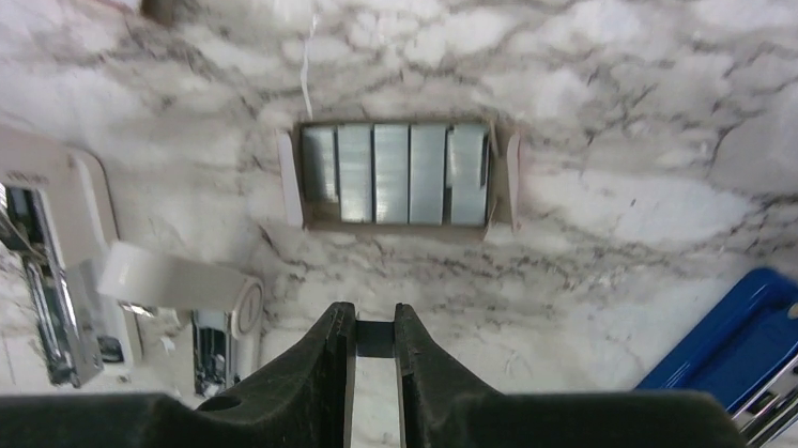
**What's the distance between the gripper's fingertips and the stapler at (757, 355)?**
roughly 12.8 cm

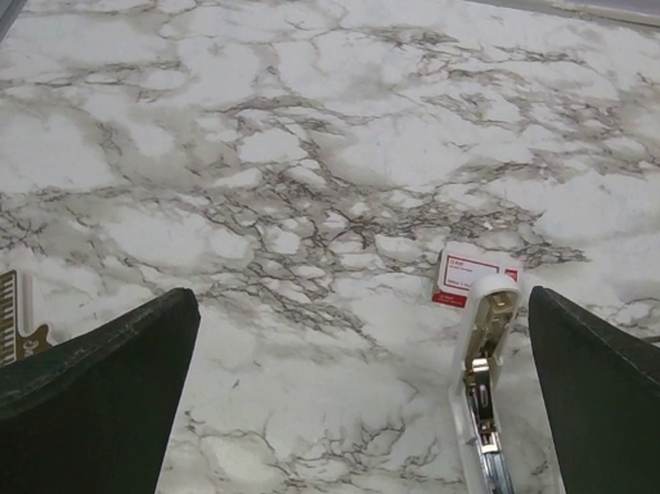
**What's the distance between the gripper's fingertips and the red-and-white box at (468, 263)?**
roughly 30.2 cm

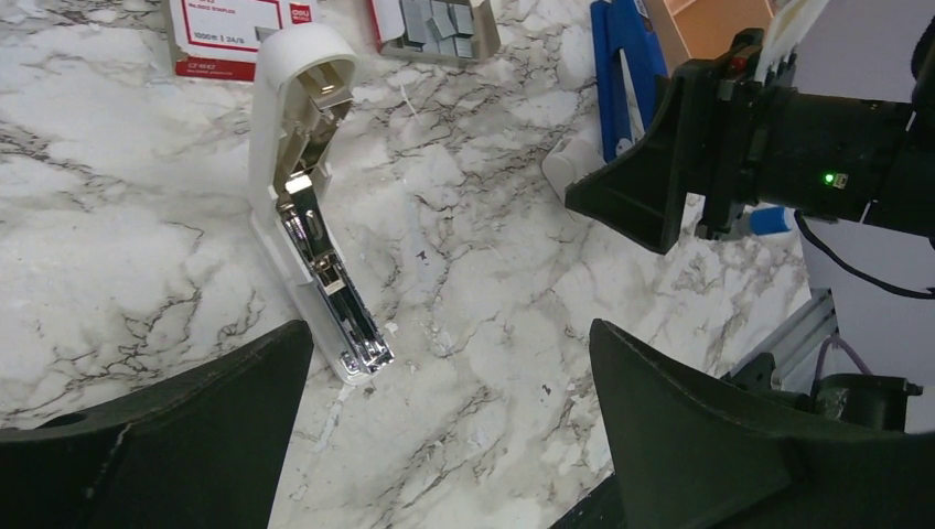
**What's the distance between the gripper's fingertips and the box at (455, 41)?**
roughly 22.7 cm

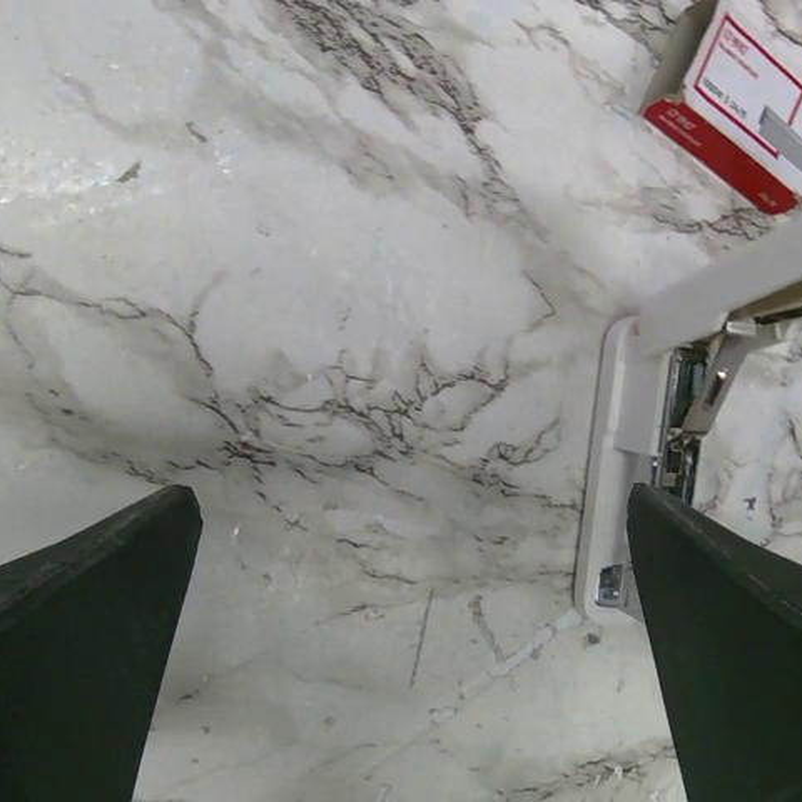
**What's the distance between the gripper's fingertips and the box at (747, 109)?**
roughly 17.9 cm

